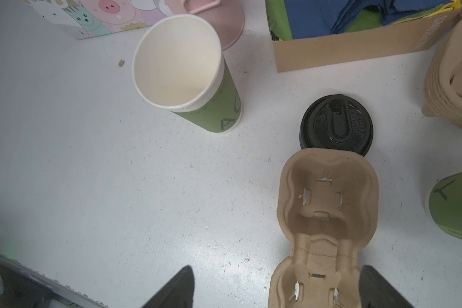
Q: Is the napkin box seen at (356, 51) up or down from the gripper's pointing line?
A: up
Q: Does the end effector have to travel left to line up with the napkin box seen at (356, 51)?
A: no
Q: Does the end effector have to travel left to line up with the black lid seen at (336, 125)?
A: no
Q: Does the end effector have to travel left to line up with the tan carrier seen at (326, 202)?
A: no
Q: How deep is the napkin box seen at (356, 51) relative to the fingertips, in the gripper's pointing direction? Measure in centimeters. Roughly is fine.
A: approximately 22 centimeters
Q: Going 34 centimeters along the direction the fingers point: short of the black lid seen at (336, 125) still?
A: no
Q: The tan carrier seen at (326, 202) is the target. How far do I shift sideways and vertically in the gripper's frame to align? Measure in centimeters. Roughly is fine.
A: right by 8 centimeters, down by 6 centimeters
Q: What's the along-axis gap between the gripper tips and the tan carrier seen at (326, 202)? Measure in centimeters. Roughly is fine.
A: approximately 14 centimeters
